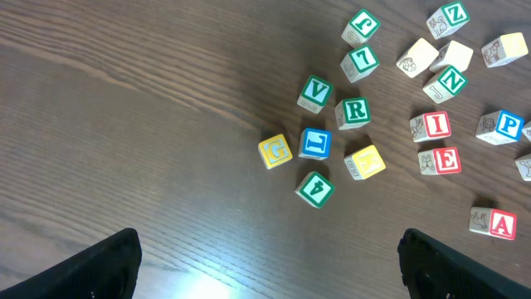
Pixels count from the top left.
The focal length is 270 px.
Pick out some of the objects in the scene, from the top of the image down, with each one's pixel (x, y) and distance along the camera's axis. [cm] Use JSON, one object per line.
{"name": "plain wooden block", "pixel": [449, 18], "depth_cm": 33.3}
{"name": "plain wooden block", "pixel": [362, 26], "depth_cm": 32.7}
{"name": "plain wooden block", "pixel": [506, 49], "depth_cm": 33.1}
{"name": "plain wooden block", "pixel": [455, 54], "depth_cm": 32.7}
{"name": "plain wooden block", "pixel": [419, 57], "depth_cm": 32.3}
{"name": "plain wooden block", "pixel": [359, 63], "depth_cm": 32.0}
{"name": "plain wooden block", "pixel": [445, 85], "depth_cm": 32.1}
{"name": "plain wooden block", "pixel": [315, 94], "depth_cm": 31.1}
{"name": "plain wooden block", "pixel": [353, 113], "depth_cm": 31.1}
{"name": "plain wooden block", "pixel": [435, 125], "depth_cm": 31.2}
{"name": "plain wooden block", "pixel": [500, 127], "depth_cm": 31.6}
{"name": "plain wooden block", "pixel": [314, 144], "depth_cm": 30.3}
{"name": "yellow letter block", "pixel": [275, 151], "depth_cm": 29.9}
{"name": "plain wooden block", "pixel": [440, 160], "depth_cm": 30.6}
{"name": "plain wooden block", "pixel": [367, 162], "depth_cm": 30.2}
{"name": "plain wooden block", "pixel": [314, 188], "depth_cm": 29.6}
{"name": "plain wooden block", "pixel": [489, 222], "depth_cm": 29.9}

